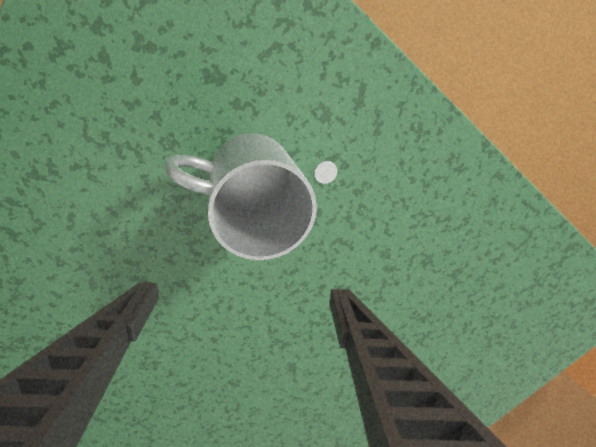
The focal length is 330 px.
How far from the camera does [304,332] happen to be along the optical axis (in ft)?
1.39

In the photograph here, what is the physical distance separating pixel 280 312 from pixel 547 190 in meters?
1.43

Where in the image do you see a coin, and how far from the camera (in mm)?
(326, 172), 330 mm

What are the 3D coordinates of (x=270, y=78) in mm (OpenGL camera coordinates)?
(-26, 124, -282)

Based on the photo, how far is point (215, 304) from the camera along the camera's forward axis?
373 mm

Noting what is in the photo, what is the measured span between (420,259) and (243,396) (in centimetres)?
30.1

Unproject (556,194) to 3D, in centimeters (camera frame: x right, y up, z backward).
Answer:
(101.7, 11.4, -141.6)

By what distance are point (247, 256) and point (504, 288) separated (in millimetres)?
383

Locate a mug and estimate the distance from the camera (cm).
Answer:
[252,196], 32.2 cm

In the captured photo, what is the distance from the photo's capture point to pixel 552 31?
3.653ft

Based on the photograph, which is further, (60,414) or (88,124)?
(88,124)

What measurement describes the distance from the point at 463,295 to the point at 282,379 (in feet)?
0.88

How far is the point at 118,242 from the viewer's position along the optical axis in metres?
0.31

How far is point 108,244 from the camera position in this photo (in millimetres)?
313

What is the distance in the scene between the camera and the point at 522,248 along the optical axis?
0.44 metres

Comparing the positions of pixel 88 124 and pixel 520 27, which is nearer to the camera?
pixel 88 124

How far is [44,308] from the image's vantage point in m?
0.33

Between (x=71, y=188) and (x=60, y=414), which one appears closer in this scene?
(x=60, y=414)

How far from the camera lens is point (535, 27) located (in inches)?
43.10
